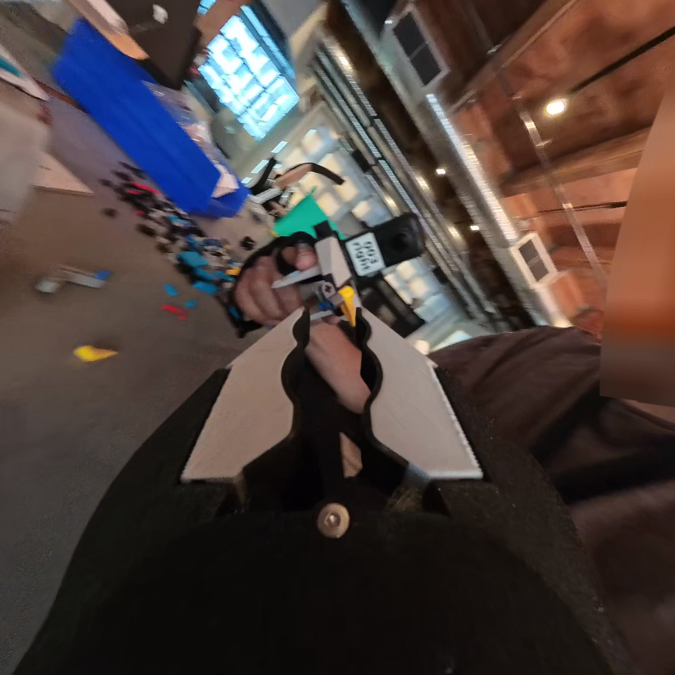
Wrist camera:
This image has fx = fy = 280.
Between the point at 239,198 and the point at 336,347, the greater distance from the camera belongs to the point at 239,198.
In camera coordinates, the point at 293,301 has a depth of 0.9 feet.
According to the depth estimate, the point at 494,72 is 8.9 feet from the camera.
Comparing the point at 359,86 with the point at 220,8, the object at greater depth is the point at 359,86.
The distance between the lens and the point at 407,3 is 8.9 feet.
